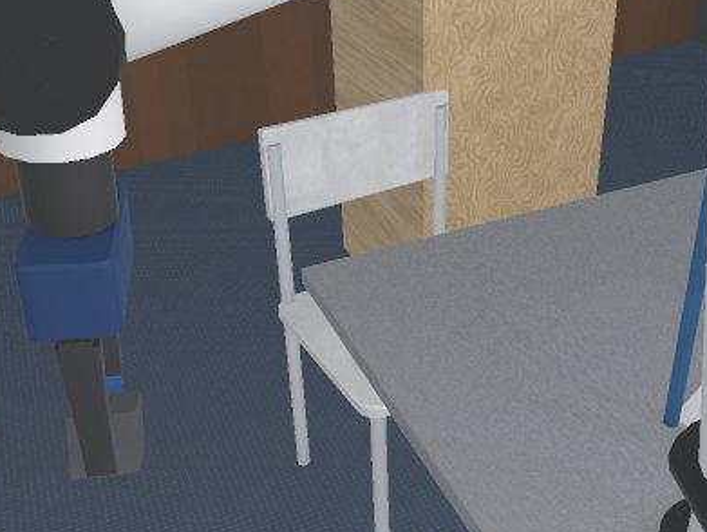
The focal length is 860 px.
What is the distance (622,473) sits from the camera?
0.938m

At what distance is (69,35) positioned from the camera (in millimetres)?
443

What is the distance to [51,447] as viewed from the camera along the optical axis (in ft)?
7.137

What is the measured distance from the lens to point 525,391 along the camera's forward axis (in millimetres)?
1063

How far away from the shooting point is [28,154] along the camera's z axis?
1.623 ft

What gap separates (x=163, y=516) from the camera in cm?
196.5
